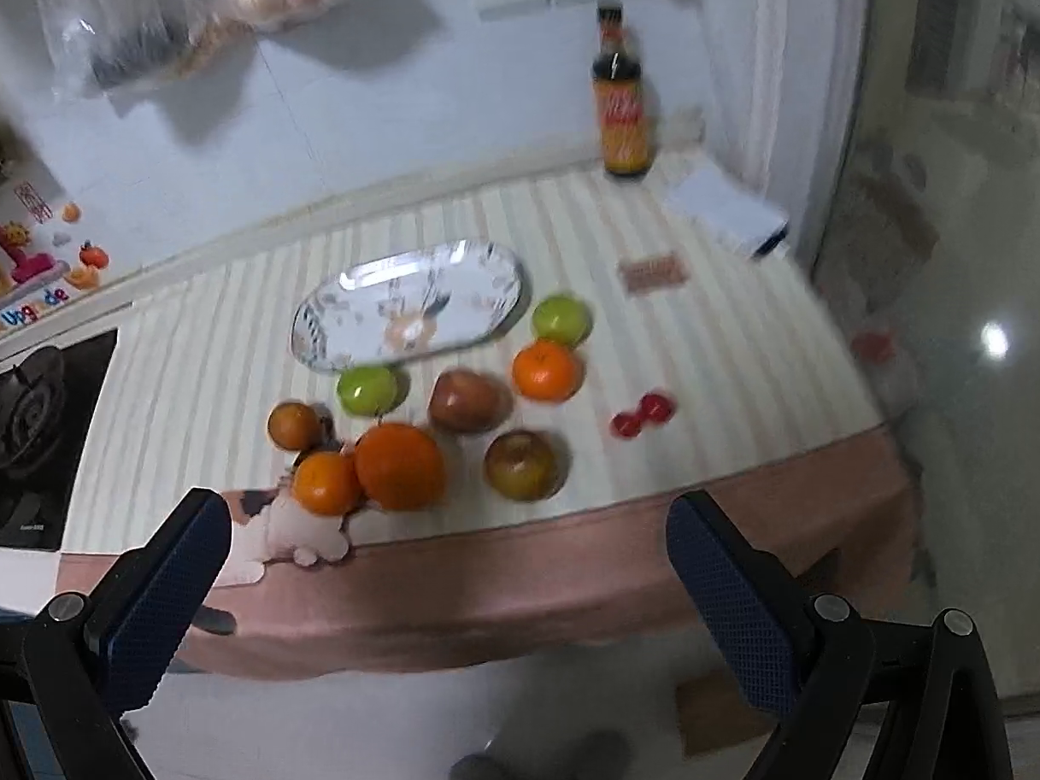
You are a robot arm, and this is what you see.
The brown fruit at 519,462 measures 6.3 cm across.
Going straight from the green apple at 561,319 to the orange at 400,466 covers 21.0 cm.
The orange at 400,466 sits 43.9 cm from the camera.
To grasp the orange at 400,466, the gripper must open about 7.8 cm.
